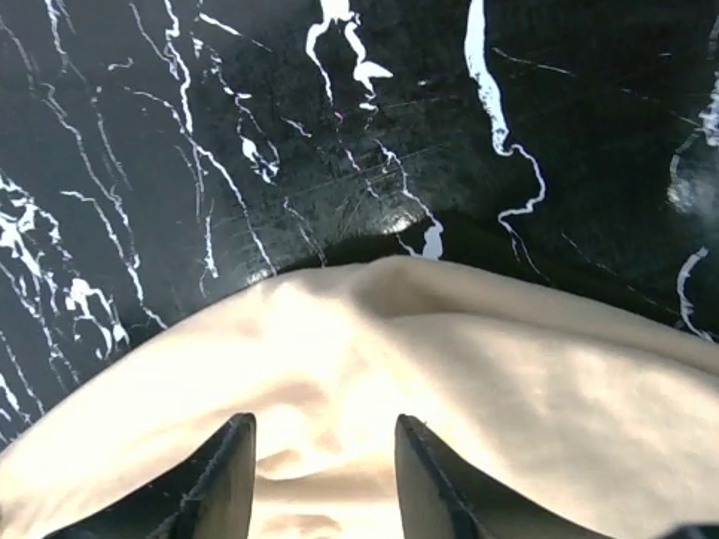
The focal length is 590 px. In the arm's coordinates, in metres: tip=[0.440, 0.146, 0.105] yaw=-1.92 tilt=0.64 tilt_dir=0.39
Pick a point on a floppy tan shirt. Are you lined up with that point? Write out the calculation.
Floppy tan shirt: pixel (640, 428)
Where the gripper would land if lowered straight down: (389, 361)
Offset right in the picture ~ 0.075 m
Offset up in the picture ~ -0.016 m
Picture right, in the arm's axes = (cos(yaw), sin(yaw)) = (cos(-1.92), sin(-1.92)) = (-0.342, -0.940)
Picture up, in the arm's axes = (-sin(yaw), cos(yaw)) = (0.940, -0.342)
Move = offset right * picture right + offset up * picture up = 0.075 * (-0.342, -0.940) + (-0.016) * (0.940, -0.342) = (-0.041, -0.065) m
Target = tip + move = (0.440, 0.146) + (-0.041, -0.065) = (0.399, 0.081) m
Distance to move = sqrt((-0.041)**2 + (-0.065)**2) = 0.077 m
Lined up (within 0.02 m)? 0.077 >= 0.02, so no
